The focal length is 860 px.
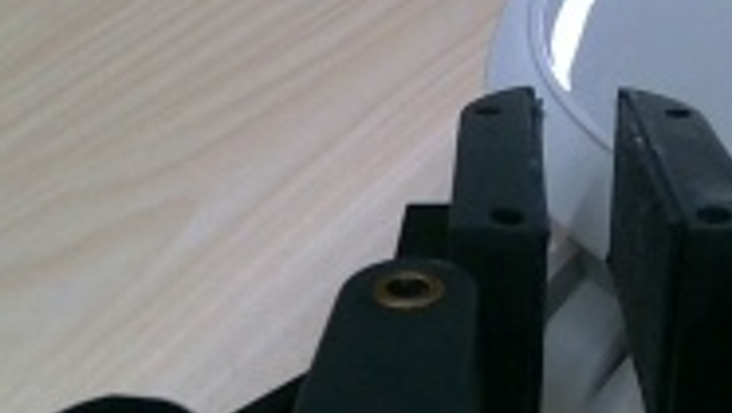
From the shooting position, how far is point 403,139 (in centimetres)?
26.3

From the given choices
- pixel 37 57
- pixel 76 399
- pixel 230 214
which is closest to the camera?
pixel 76 399

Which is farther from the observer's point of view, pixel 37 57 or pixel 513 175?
pixel 37 57

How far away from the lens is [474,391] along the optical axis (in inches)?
2.57

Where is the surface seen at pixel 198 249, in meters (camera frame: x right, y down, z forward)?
(-0.044, 0.012, 0.247)

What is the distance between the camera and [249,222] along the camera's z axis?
0.251 meters

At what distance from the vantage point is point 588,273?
0.352 feet

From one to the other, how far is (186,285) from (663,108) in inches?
6.69

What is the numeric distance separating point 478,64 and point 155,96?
10.2cm

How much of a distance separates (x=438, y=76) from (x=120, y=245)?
10.7 centimetres

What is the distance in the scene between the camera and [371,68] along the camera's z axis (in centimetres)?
28.1

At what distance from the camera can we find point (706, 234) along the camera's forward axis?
0.238 ft

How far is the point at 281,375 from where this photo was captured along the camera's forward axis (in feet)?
0.735

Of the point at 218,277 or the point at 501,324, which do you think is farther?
the point at 218,277

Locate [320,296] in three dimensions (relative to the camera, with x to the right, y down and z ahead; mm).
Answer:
(-11, 24, 236)

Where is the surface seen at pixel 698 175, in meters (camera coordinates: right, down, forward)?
(0.033, -0.003, 0.081)

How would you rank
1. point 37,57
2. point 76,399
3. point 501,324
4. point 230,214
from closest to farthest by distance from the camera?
point 501,324 → point 76,399 → point 230,214 → point 37,57

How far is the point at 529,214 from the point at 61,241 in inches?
7.84

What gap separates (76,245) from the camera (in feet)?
0.825

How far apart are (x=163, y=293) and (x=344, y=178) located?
0.058m

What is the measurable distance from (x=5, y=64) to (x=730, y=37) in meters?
0.247

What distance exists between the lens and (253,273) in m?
0.242
